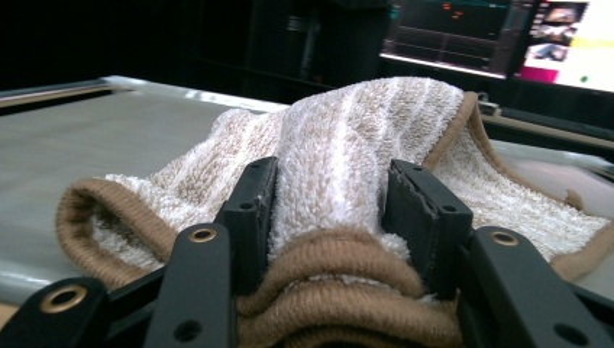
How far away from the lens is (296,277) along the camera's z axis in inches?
2.94

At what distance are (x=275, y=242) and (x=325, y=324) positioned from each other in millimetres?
25

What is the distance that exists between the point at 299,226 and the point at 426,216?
0.033 metres

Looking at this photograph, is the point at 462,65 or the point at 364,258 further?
the point at 462,65

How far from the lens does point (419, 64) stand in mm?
1494

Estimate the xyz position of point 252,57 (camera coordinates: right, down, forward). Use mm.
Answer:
(-251, -544, 1466)

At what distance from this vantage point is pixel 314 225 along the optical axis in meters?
0.085

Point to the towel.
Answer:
[348,137]

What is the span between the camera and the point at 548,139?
101.7 cm

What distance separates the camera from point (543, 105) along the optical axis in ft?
4.595

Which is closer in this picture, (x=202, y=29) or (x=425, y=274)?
(x=425, y=274)

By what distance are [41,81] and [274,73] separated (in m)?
0.929

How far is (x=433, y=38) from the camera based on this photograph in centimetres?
144.1

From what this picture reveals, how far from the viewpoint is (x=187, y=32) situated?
4.614 feet

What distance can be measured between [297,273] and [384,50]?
1606 mm

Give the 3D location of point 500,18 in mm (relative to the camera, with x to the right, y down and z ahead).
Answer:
(836, -671, 1346)

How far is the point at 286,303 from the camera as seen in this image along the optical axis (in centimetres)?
7.2
